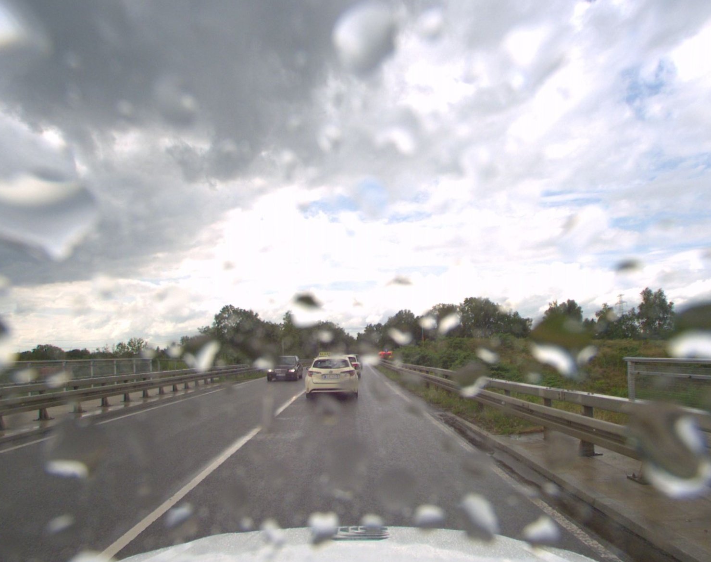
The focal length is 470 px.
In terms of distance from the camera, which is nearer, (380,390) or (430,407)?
(430,407)

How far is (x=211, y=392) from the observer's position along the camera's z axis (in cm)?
1848

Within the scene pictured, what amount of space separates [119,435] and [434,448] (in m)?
5.97

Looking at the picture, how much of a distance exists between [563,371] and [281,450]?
232 feet

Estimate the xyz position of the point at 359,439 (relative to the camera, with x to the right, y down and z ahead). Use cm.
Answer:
(9, 280, 803)

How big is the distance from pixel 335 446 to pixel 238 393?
1107 cm

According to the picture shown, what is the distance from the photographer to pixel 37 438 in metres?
8.16

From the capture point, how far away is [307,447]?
24.3ft

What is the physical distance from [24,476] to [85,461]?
99 centimetres

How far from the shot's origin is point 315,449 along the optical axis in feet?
23.7

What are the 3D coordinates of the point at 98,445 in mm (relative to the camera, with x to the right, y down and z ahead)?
(-4383, 2767, 7551)

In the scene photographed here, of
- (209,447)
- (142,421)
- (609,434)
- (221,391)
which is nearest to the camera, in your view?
(609,434)

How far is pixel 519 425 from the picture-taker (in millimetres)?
8604

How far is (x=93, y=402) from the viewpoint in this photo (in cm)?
1383

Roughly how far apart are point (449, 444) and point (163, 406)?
9230 millimetres

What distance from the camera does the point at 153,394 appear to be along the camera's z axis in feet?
54.1

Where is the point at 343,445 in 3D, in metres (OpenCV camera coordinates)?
(-0.20, 2.69, 7.43)

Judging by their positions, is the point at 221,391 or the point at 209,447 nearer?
the point at 209,447

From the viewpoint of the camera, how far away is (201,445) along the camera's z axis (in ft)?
24.5

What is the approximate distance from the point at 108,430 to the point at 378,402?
25.5ft

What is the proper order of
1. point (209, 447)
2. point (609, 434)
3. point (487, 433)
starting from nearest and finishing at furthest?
point (609, 434)
point (209, 447)
point (487, 433)

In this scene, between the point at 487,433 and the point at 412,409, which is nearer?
the point at 487,433

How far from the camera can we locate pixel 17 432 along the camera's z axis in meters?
8.38
